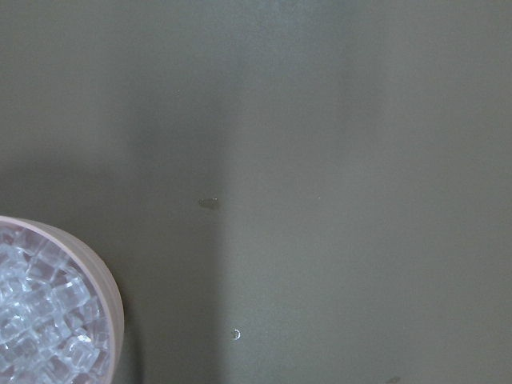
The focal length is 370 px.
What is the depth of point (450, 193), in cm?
36.5
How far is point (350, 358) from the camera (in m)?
0.37
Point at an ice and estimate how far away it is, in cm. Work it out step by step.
Location: (78, 351)
Endpoints: (69, 339), (91, 365)
Size in pixels = sqrt((91 - 69)^2 + (365 - 339)^2) = 34 px
Physical size ≈ 3.0 cm
Depth = focal length * physical size / size in pixels = 370 * 3.0 / 34 = 32.6 cm
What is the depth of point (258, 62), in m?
0.37
